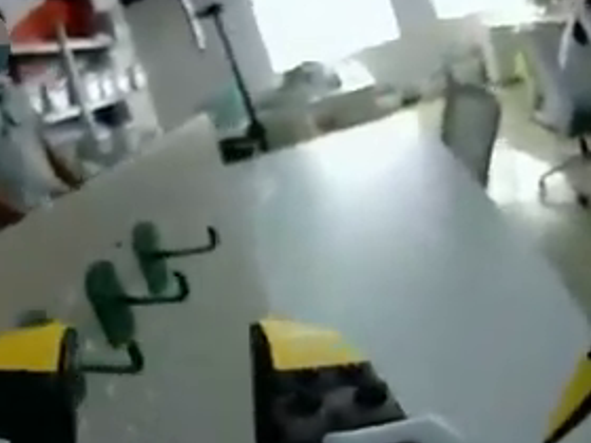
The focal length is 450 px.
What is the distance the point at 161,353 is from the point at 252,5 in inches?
201.96

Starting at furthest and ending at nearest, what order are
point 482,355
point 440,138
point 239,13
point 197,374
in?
point 239,13 → point 440,138 → point 482,355 → point 197,374

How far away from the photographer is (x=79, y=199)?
0.187 m

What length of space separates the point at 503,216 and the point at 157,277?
740 millimetres

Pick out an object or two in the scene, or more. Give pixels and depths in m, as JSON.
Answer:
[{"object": "hooks", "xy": [104, 300], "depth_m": 0.195}]

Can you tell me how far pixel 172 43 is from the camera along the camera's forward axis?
448.6 cm

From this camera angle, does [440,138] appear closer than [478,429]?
No

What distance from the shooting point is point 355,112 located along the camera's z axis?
3.297 m

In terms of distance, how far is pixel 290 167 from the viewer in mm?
1627

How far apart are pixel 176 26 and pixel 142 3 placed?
491 mm

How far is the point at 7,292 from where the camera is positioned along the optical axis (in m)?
0.135

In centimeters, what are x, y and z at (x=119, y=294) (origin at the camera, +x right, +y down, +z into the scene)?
(-8.4, 3.8, 20.8)

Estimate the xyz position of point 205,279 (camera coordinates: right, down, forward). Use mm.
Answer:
(-64, 43, 327)

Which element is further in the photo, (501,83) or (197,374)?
(501,83)

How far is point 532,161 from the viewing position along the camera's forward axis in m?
3.008

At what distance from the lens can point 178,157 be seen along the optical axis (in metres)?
0.316

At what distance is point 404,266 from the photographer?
775mm

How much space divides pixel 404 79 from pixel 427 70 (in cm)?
31.4
